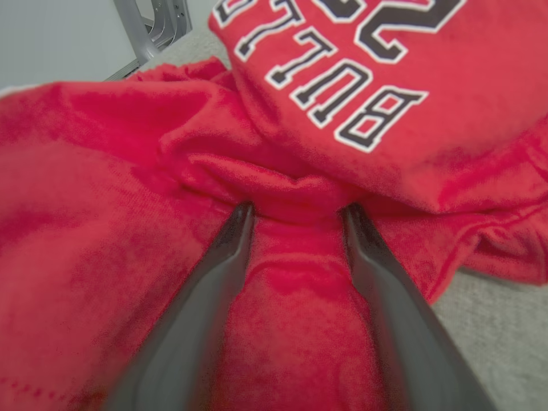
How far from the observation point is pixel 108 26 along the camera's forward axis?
46.0 cm

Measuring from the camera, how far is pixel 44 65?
40.1cm

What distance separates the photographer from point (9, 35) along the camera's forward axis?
13.75 inches

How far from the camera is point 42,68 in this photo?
0.400 m

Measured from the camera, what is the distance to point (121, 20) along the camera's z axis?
0.474 metres

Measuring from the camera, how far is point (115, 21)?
0.467 meters

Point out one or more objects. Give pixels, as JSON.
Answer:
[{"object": "garment", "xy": [410, 115]}]

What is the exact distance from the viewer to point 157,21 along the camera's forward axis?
55.5 cm
